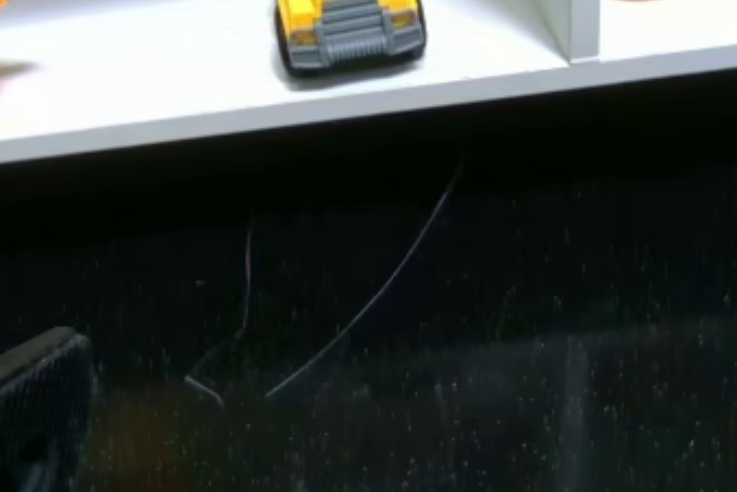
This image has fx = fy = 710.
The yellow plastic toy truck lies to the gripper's left.
